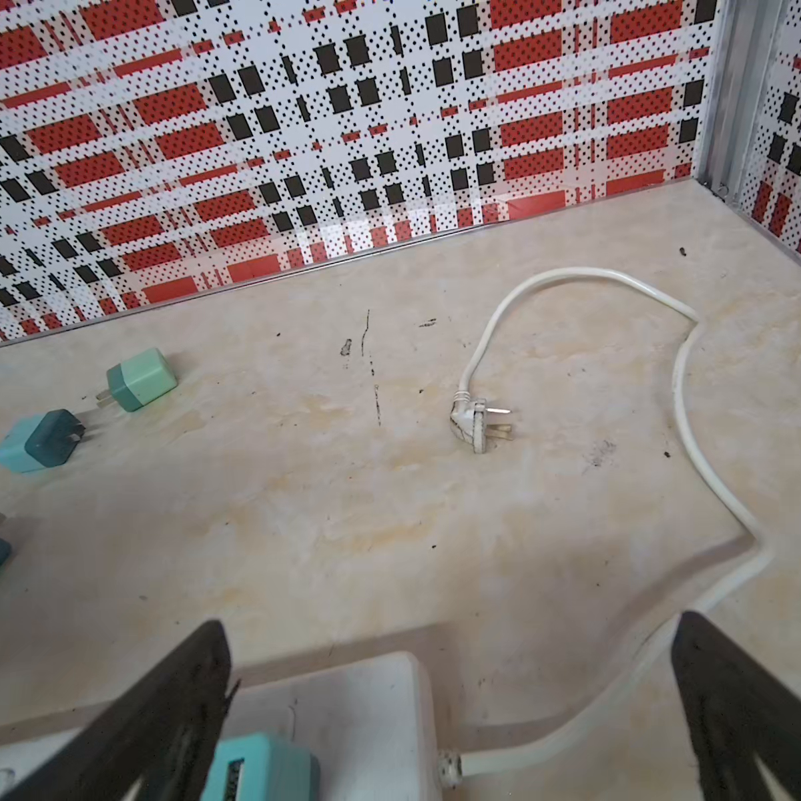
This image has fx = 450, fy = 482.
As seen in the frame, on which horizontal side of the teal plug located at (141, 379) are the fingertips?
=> right
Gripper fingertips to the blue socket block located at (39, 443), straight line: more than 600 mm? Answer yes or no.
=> no
